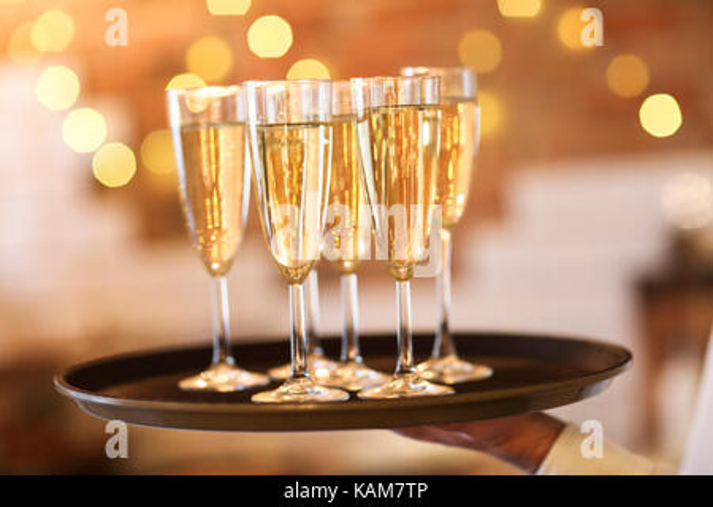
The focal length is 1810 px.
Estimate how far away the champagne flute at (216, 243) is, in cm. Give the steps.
Edges: (209, 87), (224, 392)
Physical size ~ 21.6 cm
Size in the image = sqrt((224 - 209)**2 + (392 - 87)**2) = 305 px
Depth = focal length * physical size / size in the image = 1810 * 21.6 / 305 = 128.2 cm
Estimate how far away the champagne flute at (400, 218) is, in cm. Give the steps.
Edges: (398, 75), (408, 396)
Physical size ~ 20.6 cm
Size in the image = sqrt((408 - 398)**2 + (396 - 75)**2) = 321 px
Depth = focal length * physical size / size in the image = 1810 * 20.6 / 321 = 116.2 cm
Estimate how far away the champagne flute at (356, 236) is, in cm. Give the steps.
Edges: (349, 80), (347, 391)
Physical size ~ 21.6 cm
Size in the image = sqrt((349 - 347)**2 + (391 - 80)**2) = 311 px
Depth = focal length * physical size / size in the image = 1810 * 21.6 / 311 = 125.7 cm
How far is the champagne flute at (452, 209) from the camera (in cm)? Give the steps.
Edges: (439, 68), (456, 382)
Physical size ~ 23.0 cm
Size in the image = sqrt((456 - 439)**2 + (382 - 68)**2) = 314 px
Depth = focal length * physical size / size in the image = 1810 * 23.0 / 314 = 132.6 cm
